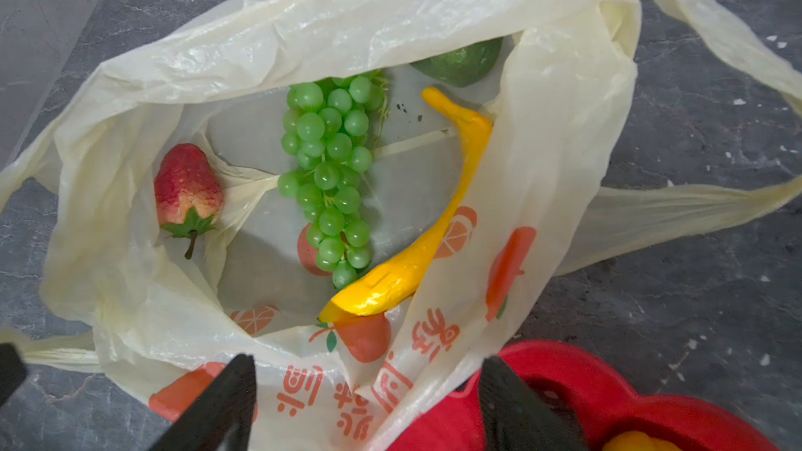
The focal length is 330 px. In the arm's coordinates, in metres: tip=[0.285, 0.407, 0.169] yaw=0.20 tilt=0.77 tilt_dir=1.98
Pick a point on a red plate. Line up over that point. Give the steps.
Red plate: at (633, 396)
Going straight down, the gripper lands at: (399, 328)
Error right in the picture ≈ 0.117 m
Error up in the picture ≈ -0.031 m
Picture right, in the arm's axes = (cos(yaw), sin(yaw)) = (cos(0.20), sin(0.20)) = (0.980, 0.199)
Picture up, in the arm's axes = (-sin(yaw), cos(yaw)) = (-0.199, 0.980)
Move = error right * picture right + error up * picture up = 0.117 * (0.980, 0.199) + (-0.031) * (-0.199, 0.980) = (0.121, -0.007) m
Goal = tip + move = (0.285, 0.407) + (0.121, -0.007) = (0.406, 0.400) m
Distance to move = sqrt(0.121^2 + (-0.007)^2) = 0.121 m
Lined up before the move (within 0.02 m)? 0.121 >= 0.02, so no
